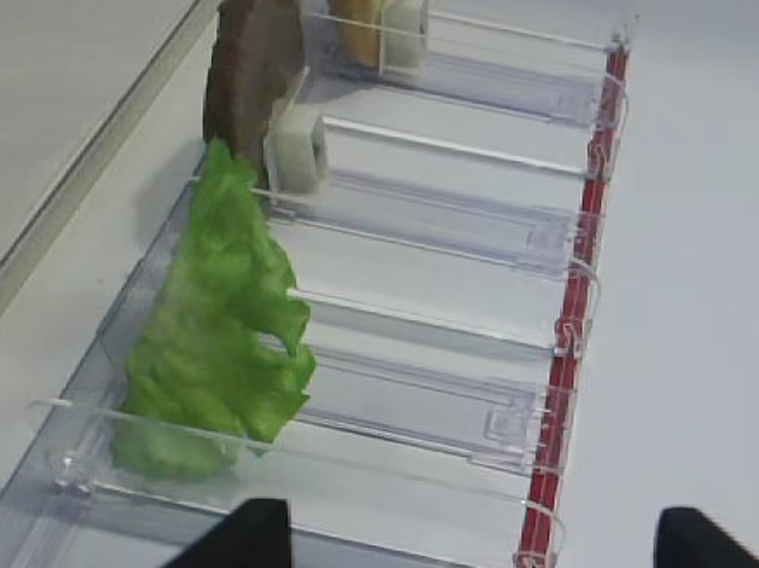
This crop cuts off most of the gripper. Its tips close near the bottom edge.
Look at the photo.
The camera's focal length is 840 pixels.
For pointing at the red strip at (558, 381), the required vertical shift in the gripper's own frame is down.
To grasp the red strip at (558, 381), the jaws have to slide right.
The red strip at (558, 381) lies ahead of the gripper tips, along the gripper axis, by 223 mm.
